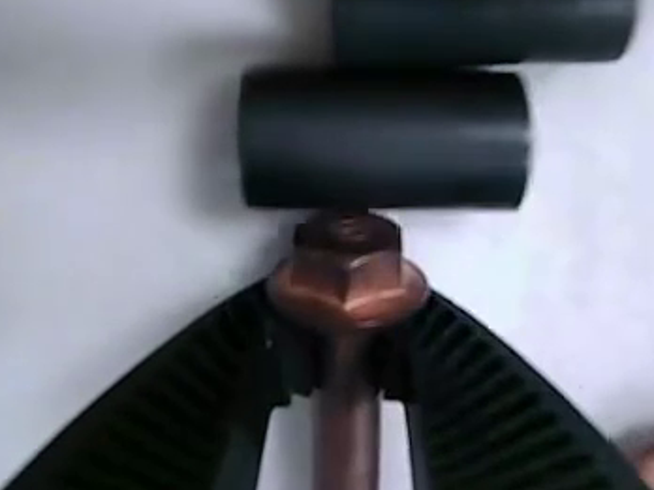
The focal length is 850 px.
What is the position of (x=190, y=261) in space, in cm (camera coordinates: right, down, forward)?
(-2.2, 0.3, 13.8)

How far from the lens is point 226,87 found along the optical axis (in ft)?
0.43

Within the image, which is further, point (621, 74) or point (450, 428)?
point (621, 74)

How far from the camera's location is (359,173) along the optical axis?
4.71 inches

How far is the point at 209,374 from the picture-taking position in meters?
0.11

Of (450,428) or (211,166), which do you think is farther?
(211,166)

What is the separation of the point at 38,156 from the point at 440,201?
63 mm

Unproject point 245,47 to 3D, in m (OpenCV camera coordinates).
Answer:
(-0.012, -0.030, 0.128)

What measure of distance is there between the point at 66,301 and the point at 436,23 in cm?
7.4

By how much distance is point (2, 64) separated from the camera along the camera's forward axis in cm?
12.9

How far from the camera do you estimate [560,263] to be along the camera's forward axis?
5.37 inches

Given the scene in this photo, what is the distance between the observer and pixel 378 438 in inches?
5.26

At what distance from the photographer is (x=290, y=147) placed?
11.8 centimetres

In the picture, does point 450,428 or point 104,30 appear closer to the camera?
point 450,428

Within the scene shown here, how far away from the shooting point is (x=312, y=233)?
0.12 meters

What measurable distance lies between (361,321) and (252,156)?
0.091 ft

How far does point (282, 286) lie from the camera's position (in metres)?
0.12

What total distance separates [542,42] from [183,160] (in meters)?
0.06

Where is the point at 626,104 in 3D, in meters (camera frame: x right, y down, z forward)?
(0.047, -0.022, 0.128)

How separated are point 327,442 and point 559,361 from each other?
0.136 ft
